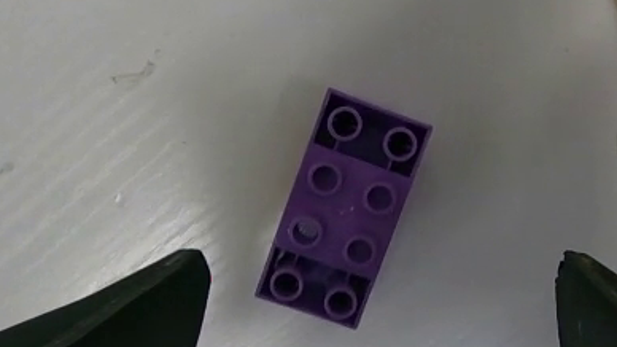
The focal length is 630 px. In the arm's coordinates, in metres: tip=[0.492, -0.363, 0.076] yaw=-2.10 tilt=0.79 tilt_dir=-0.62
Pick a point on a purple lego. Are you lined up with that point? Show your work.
Purple lego: pixel (364, 152)
Going straight down, the gripper lands at: (361, 249)
Gap right in the picture ≈ 0.002 m
Gap up in the picture ≈ 0.027 m
Picture right, in the arm's axes = (cos(yaw), sin(yaw)) = (cos(-2.10), sin(-2.10)) = (-0.505, -0.863)
Picture up, in the arm's axes = (-sin(yaw), cos(yaw)) = (0.863, -0.505)
Move = gap right × picture right + gap up × picture up = 0.002 × (-0.505, -0.863) + 0.027 × (0.863, -0.505) = (0.022, -0.015) m
Goal = tip + move = (0.492, -0.363) + (0.022, -0.015) = (0.514, -0.378) m
Length of the move = √(0.022² + (-0.015)²) = 0.027 m
Lined up (within 0.02 m)? 0.027 ≥ 0.02, so no
